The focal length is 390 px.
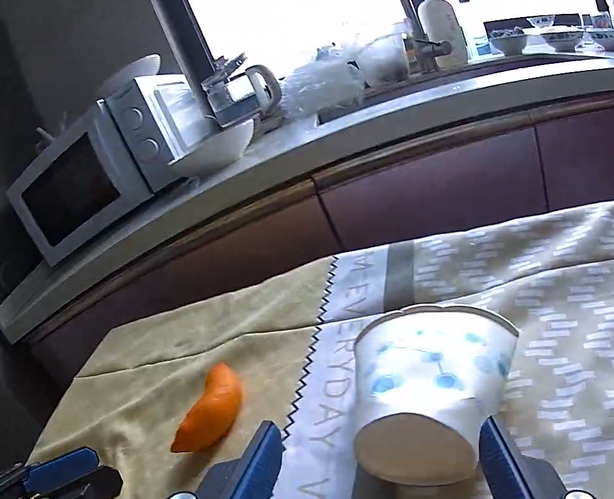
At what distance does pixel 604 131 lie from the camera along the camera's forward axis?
474 mm

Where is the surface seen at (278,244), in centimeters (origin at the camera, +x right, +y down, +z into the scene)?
(-4.3, -0.9, 58.5)

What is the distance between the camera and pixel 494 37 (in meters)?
0.89

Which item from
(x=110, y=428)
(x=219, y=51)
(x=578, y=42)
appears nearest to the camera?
(x=110, y=428)

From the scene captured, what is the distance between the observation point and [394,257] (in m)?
0.30

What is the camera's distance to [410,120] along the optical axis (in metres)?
0.50

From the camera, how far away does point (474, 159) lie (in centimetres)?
51.7

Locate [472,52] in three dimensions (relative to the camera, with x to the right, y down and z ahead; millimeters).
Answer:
(415, -570, 910)

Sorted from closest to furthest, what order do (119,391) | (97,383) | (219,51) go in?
(119,391), (97,383), (219,51)

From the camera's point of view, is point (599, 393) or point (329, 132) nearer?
point (599, 393)

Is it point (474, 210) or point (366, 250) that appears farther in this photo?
point (474, 210)

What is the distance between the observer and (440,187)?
1.762 feet

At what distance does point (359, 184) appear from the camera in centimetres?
54.4

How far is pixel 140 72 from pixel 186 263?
0.49 metres

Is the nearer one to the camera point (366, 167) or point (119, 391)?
point (119, 391)

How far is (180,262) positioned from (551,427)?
564mm

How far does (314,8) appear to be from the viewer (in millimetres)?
1015

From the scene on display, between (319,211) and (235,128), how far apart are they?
0.24 meters

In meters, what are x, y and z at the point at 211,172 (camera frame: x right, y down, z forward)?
(-0.178, -0.147, 0.699)

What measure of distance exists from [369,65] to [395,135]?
0.51 metres

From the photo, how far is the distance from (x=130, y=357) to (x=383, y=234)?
0.39m

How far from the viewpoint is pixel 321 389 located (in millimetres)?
227

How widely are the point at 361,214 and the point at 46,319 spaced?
0.65 m
